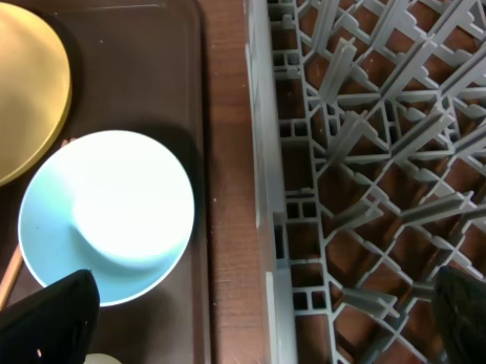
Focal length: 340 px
so is the light-blue bowl near 106,213 within 0.097 m of the fingertips in a straight line or what?
(A) No (B) Yes
(A) No

Alignment check: must the rectangular tray near 127,28 move left or right in the picture to be in line with the fixed gripper?
(A) right (B) left
(A) right

Compared to the rectangular tray near 127,28, is the light-blue bowl near 106,213 down or up on screen?
(A) up (B) down
(B) down

